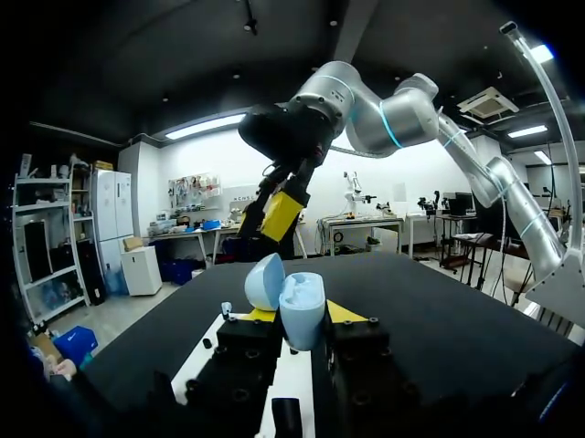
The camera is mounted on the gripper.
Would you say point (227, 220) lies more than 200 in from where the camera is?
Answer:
no
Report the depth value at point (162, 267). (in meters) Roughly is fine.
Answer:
about 2.31 m
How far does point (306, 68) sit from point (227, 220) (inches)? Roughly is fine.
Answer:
about 109 in
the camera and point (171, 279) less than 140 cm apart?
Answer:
no
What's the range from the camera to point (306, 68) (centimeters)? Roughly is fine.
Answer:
about 222 cm
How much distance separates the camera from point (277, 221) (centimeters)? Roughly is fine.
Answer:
about 16 cm
